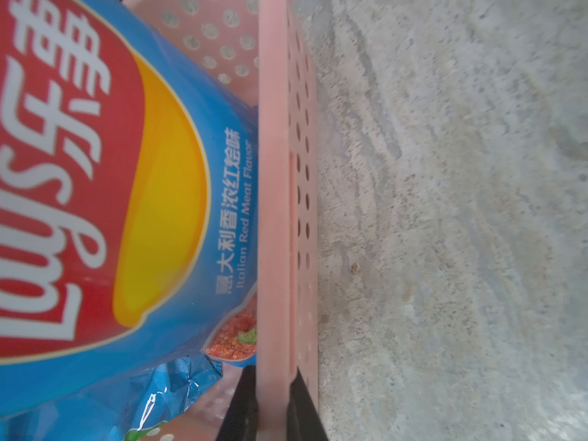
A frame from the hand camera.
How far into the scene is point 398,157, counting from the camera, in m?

The depth is 0.147 metres.

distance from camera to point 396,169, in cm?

Estimated at 14.6 centimetres.

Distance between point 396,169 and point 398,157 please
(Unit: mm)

It comes to 6 millimetres.

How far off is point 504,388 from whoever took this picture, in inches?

Point 504,388 sits about 4.6 inches away.

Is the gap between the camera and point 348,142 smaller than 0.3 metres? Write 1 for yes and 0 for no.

1

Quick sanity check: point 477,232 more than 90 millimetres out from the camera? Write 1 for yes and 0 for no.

1

